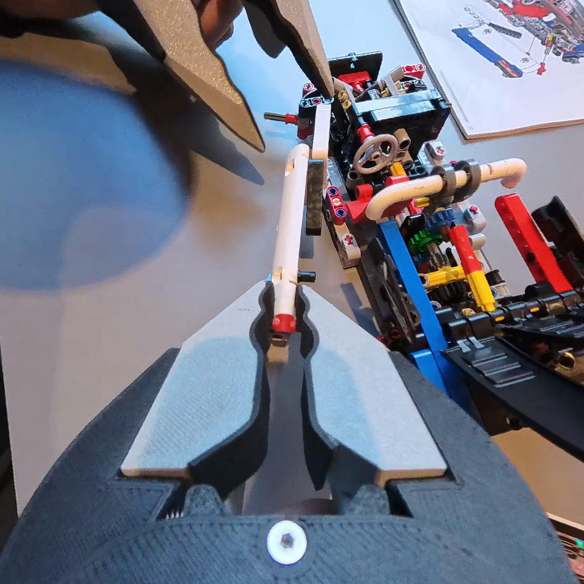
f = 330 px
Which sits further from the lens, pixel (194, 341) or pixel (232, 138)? pixel (232, 138)
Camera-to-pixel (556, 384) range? 0.103 meters
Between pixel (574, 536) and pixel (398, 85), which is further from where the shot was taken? pixel (398, 85)
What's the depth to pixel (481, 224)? 0.202 meters
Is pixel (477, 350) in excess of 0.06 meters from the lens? yes
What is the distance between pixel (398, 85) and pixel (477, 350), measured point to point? 0.181 meters
